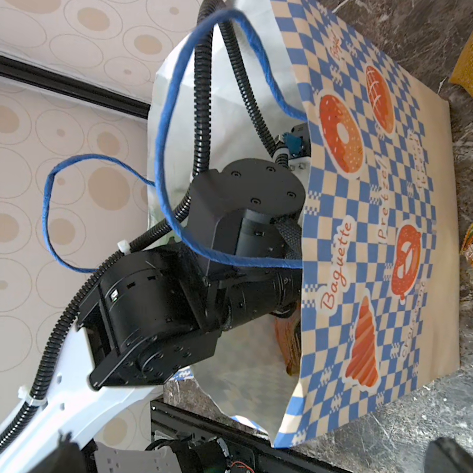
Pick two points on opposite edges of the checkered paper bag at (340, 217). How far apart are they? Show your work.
Actual size ~ 26.8 cm
Edges: (318, 435), (359, 33)
Apparent size = sqrt((359 - 318)**2 + (435 - 33)**2) = 404 px
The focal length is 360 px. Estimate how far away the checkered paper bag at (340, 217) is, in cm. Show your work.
Depth = focal length * actual size / apparent size = 360 * 26.8 / 404 = 23.9 cm
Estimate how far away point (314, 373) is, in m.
0.197
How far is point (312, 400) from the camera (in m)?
0.203
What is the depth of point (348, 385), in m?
0.229
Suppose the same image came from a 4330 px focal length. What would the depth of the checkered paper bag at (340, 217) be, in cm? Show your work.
Depth = focal length * actual size / apparent size = 4330 * 26.8 / 404 = 287.2 cm
